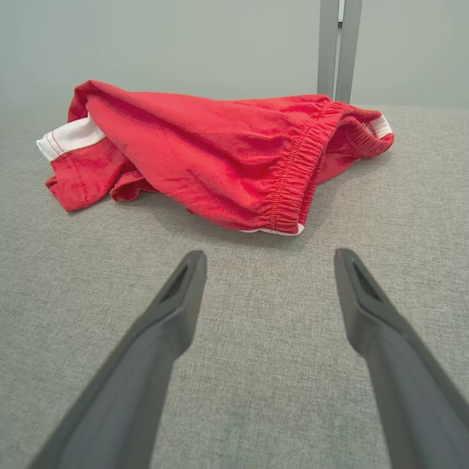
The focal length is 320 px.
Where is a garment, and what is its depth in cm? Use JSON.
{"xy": [236, 157], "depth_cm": 21.2}
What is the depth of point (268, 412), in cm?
16.1
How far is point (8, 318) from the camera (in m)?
0.209
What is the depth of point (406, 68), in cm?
64.3
